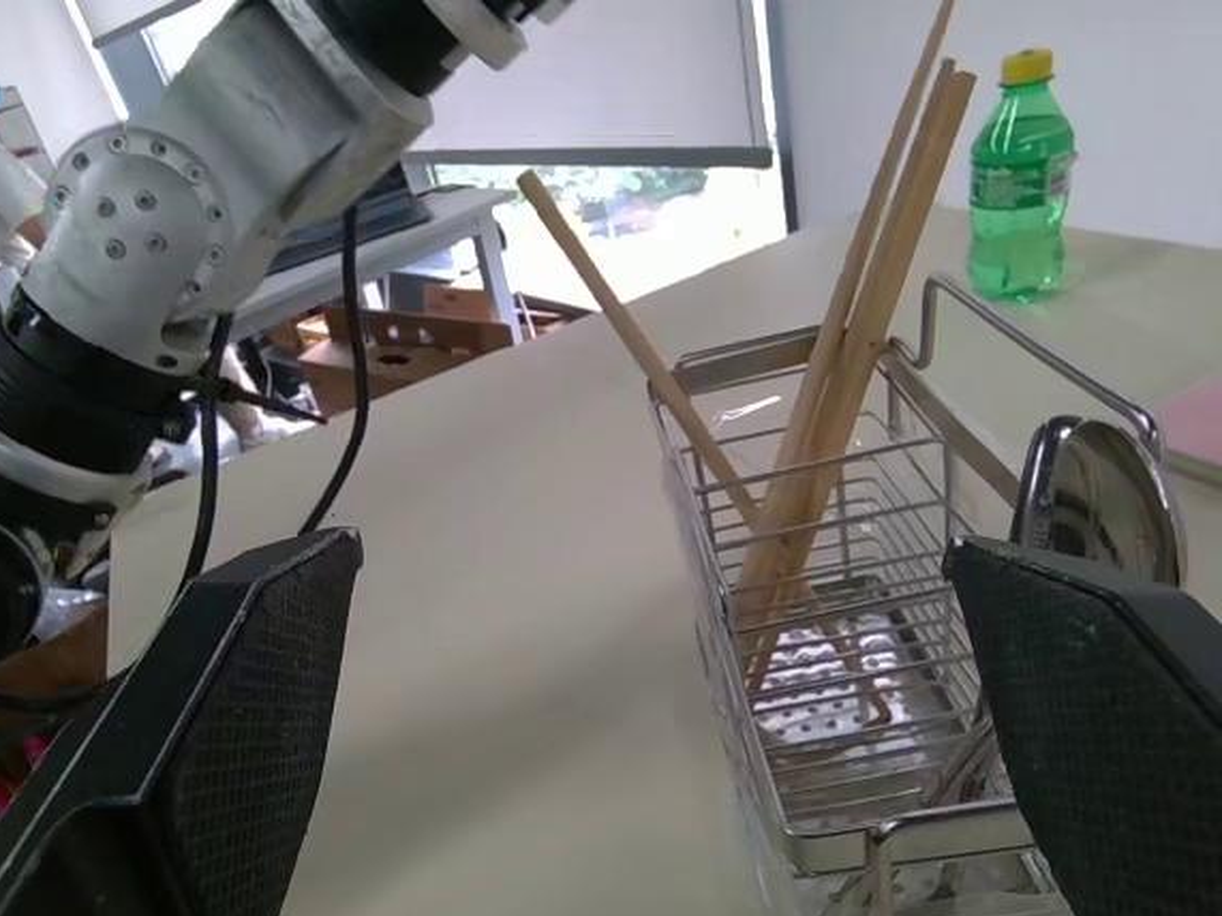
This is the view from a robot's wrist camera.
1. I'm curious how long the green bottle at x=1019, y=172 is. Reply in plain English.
The physical length of the green bottle at x=1019, y=172 comes to roughly 6.5 inches.
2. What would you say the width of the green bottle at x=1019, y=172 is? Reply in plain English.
The real-world width of the green bottle at x=1019, y=172 is close to 2.6 inches.
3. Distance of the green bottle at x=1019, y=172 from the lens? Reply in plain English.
Seen from the camera, the green bottle at x=1019, y=172 lies at a depth of 22.6 inches.
